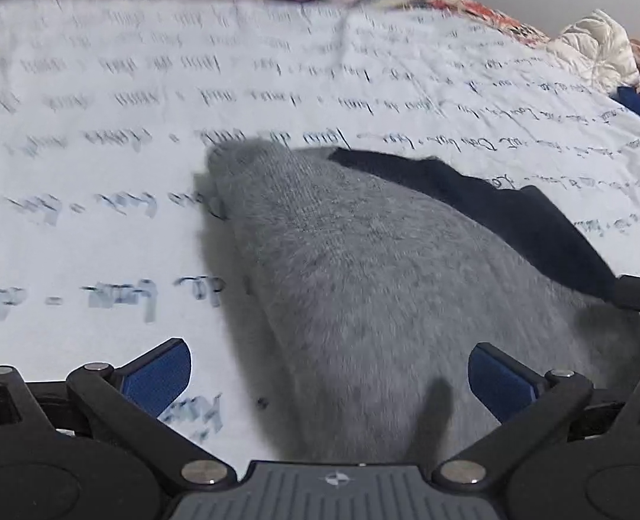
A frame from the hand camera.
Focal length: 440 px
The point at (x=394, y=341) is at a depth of 0.162 metres.
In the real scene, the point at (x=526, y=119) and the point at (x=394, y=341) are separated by 0.419 metres, point to point.
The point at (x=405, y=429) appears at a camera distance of 0.140 metres.
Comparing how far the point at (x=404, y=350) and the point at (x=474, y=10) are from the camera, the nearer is the point at (x=404, y=350).
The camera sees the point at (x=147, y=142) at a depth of 0.274 metres.
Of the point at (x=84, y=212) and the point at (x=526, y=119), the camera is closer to the point at (x=84, y=212).
